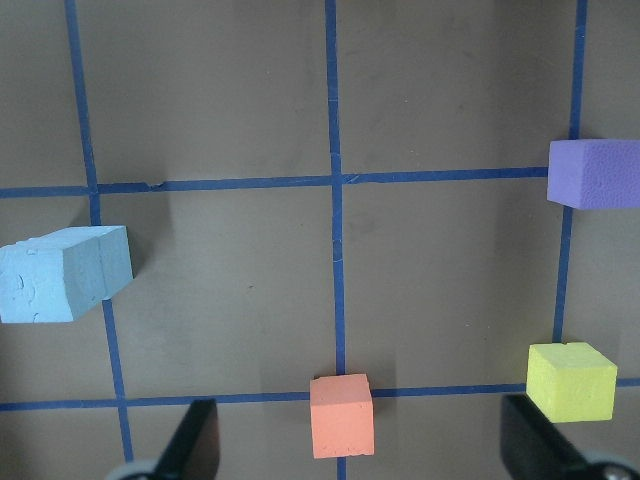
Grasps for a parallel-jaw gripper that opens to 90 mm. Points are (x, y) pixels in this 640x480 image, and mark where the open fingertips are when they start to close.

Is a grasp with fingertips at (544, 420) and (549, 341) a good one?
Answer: Yes

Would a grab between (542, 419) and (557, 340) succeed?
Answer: Yes

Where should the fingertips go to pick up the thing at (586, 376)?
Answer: [[536, 404], [603, 346]]

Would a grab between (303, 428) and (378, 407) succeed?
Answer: Yes

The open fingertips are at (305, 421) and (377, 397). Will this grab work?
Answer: Yes

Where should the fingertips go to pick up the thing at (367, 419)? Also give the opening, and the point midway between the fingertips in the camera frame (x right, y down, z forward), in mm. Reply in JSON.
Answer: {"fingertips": [[302, 415], [380, 410]], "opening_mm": 81, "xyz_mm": [20, 179, 482]}

